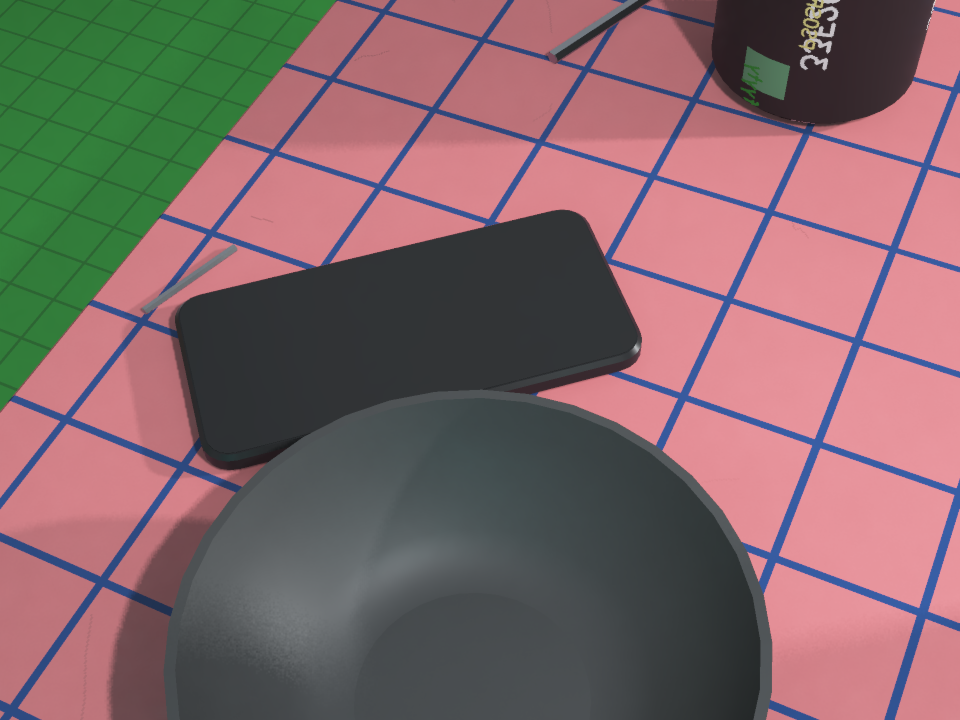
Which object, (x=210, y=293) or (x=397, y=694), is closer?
(x=397, y=694)

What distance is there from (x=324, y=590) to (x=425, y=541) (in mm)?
34

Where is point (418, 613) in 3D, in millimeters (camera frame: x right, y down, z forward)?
(-18, 75, 416)

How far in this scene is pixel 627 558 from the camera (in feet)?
1.345

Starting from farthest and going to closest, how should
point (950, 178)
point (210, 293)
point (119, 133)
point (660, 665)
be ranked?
point (119, 133)
point (950, 178)
point (210, 293)
point (660, 665)

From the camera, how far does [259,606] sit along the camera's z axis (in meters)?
0.398

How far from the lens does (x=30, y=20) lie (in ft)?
6.182

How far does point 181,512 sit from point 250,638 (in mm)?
67

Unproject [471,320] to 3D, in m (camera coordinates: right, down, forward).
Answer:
(-0.003, -0.013, 0.478)

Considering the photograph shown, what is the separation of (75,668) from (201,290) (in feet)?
0.477

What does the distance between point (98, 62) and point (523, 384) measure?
1509mm

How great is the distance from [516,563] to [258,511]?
0.079 meters

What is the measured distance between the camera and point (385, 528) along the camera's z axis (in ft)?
1.382

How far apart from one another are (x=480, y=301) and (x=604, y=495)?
99 millimetres

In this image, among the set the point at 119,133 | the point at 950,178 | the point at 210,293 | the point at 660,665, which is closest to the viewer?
the point at 660,665

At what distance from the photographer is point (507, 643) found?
0.410 meters

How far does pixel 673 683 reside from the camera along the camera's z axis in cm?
38.8

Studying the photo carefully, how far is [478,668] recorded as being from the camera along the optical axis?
0.405 metres

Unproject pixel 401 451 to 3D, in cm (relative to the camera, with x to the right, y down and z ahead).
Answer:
(-2.3, 2.7, 41.8)

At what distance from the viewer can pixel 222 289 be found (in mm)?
490

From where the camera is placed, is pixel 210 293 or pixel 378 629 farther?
pixel 210 293

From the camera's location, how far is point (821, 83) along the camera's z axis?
52.0 centimetres

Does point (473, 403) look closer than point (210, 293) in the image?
Yes
